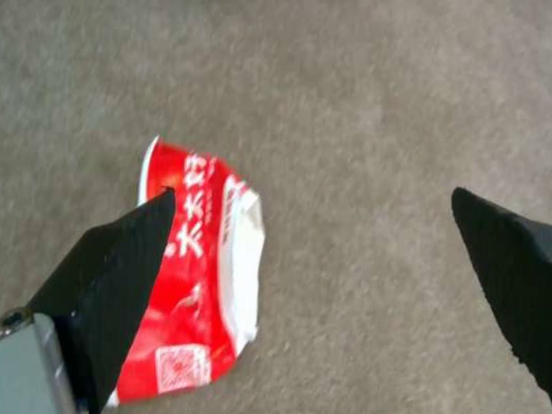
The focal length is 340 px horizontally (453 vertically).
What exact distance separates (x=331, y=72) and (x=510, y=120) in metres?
0.332

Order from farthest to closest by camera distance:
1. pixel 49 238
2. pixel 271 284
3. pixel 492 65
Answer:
pixel 492 65
pixel 271 284
pixel 49 238

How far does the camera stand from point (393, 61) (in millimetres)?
533

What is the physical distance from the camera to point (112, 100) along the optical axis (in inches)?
12.99

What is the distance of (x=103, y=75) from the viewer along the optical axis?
1.106ft

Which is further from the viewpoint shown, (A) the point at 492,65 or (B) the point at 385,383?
(A) the point at 492,65

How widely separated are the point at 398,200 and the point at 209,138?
0.822 ft

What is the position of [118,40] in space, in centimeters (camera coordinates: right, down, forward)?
(-16.5, -13.1, 35.8)

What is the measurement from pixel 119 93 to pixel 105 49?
4.4 centimetres

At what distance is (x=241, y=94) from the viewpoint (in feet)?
1.248

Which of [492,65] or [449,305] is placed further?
[492,65]

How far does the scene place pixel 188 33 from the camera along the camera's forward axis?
39.0 cm

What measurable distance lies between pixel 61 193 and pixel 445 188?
0.451 metres

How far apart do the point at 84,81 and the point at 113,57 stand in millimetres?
35

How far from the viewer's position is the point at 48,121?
30.5cm

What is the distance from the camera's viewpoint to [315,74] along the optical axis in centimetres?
44.5

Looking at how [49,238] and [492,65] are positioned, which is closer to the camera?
[49,238]

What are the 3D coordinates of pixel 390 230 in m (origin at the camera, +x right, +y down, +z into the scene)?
(0.143, 0.022, 0.420)

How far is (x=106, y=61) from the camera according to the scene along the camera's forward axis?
34.4 centimetres

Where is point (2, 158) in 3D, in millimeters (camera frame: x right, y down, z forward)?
(-223, -30, 283)

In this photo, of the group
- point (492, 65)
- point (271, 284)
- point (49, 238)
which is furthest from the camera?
point (492, 65)

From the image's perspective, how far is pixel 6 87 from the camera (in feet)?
1.004

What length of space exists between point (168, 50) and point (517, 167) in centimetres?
52.1
